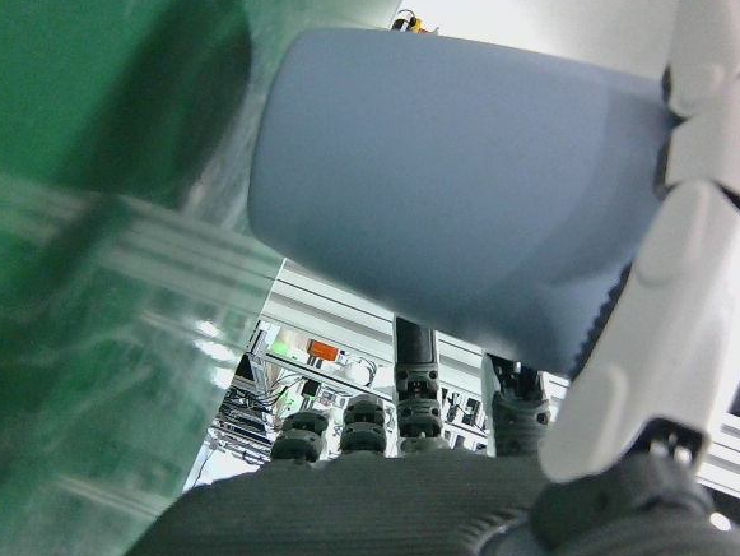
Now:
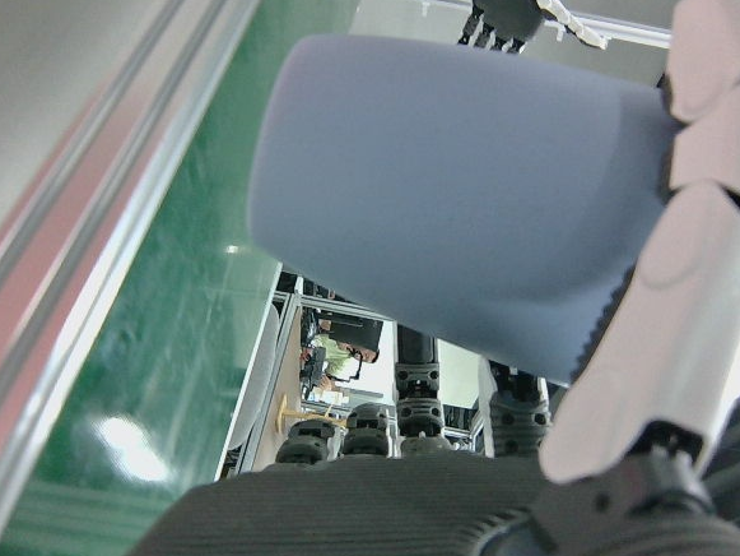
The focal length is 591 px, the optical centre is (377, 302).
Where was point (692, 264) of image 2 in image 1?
moved
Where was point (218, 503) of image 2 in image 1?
on the gripper
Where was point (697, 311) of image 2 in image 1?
moved
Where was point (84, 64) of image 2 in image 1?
out of view
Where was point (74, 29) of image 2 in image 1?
out of view
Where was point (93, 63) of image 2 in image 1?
out of view
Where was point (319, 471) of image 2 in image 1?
on the gripper
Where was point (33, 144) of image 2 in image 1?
out of view
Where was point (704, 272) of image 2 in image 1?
moved
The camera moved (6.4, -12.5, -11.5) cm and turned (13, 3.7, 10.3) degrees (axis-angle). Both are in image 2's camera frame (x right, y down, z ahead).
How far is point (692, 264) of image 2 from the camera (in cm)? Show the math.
Match in image 1: it moved, so can't triangulate
Depth ≈ 7.5 cm
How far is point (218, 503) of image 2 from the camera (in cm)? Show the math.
Match in image 1: it moves with the camera, so can't triangulate
Depth ≈ 9.0 cm
